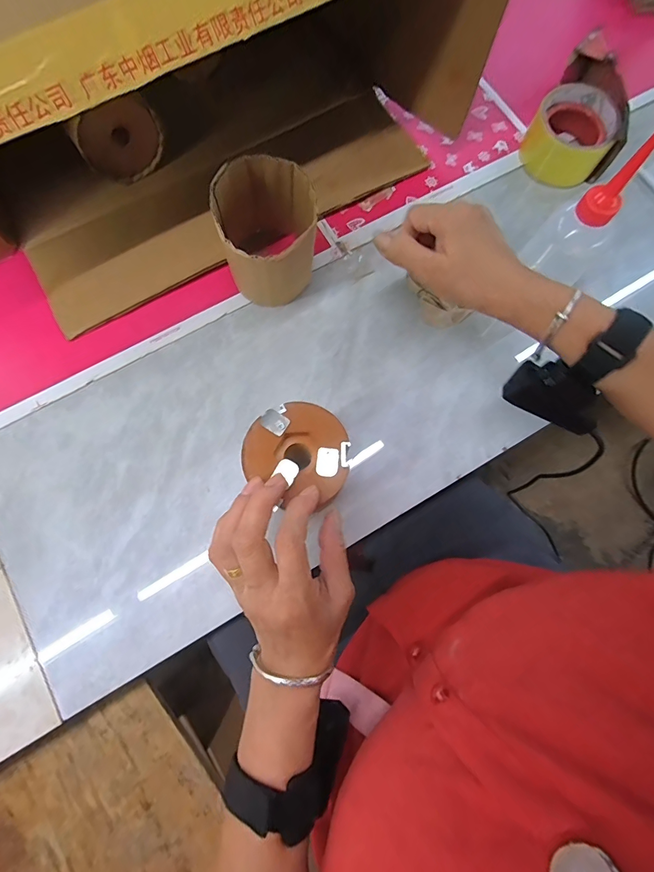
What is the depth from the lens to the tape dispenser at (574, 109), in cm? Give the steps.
Edges: (613, 53), (533, 180)
Real size across the view ~ 16.9 cm
Apparent size = sqrt((613 - 533)**2 + (180 - 53)**2) = 150 px
Focal length ~ 390 px
Depth = focal length * real size / apparent size = 390 * 16.9 / 150 = 43.9 cm
